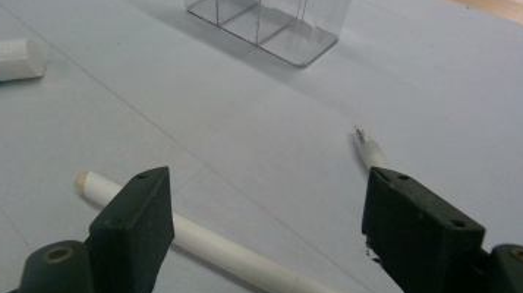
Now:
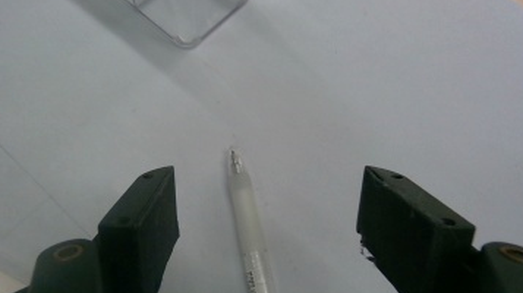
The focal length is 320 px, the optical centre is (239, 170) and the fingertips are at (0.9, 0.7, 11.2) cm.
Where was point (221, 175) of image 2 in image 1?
[350, 149]
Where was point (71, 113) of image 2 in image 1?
[215, 109]
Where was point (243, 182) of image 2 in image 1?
[373, 148]
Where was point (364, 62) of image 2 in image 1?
[444, 75]
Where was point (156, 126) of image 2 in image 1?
[285, 117]
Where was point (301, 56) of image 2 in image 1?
[391, 72]
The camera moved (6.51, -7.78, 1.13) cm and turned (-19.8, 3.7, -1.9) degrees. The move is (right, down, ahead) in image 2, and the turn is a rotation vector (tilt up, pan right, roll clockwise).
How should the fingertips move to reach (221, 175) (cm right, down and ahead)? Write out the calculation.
Match in image 1: (350, 149)
Lens distortion: small
Corrected for the turn = (350, 149) rotated by (19.8, -3.7, 1.9) degrees = (338, 36)
Shift in y = 36 - 175 = -139 px
Pixels from centre = 36 - 170 = -134 px
Depth = (focal length * move down - pixels from centre * move ahead) / shift = (320 * (-7.78) - (-134) * 1.13) / (-139) = (-2489.6 - (-151.42)) / (-139) = -2338.18 / (-139) = 16.8 cm
Right of the camera = (x - centre x) * depth / focal length = (221 - 239) * 16.8 / 320 = -0.9 cm
Down from the camera = (y - centre y) * depth / focal length = (175 - 170) * 16.8 / 320 = 0.3 cm
Offset = (right, down, depth) - fingertips = (-0.9, 0.3, 16.8) - (0.9, 0.7, 11.2) = (-1.8, -0.4, 5.6) cm
Between the fingers? no
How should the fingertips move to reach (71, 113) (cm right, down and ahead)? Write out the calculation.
Match in image 1: (215, 109)
Lens distortion: small
Corrected for the turn = (215, 109) rotated by (19.8, -3.7, 1.9) degrees = (193, -22)
Shift in y = -22 - 113 = -135 px
Pixels from centre = -22 - 170 = -192 px
Depth = (focal length * move down - pixels from centre * move ahead) / shift = (320 * (-7.78) - (-192) * 1.13) / (-135) = (-2489.6 - (-216.96)) / (-135) = -2272.64 / (-135) = 16.8 cm
Right of the camera = (x - centre x) * depth / focal length = (71 - 239) * 16.8 / 320 = -8.8 cm
Down from the camera = (y - centre y) * depth / focal length = (113 - 170) * 16.8 / 320 = -3.0 cm
Offset = (right, down, depth) - fingertips = (-8.8, -3.0, 16.8) - (0.9, 0.7, 11.2) = (-9.7, -3.7, 5.6) cm
Between the fingers? no
